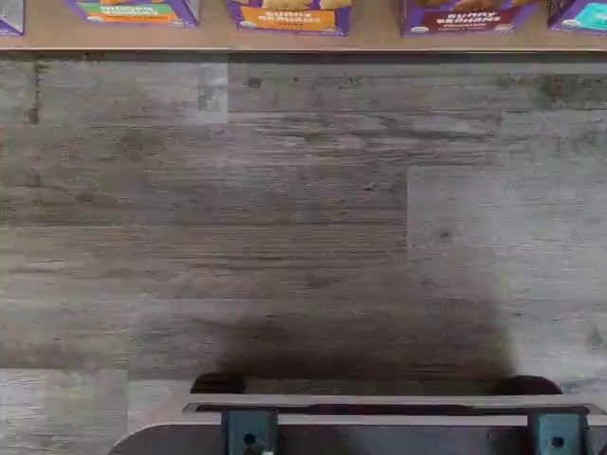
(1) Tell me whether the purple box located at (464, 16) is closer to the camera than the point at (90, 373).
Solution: yes
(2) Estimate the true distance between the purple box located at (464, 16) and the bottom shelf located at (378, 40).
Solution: approximately 11.4 cm
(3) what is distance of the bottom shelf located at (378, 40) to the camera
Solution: approximately 72.1 cm
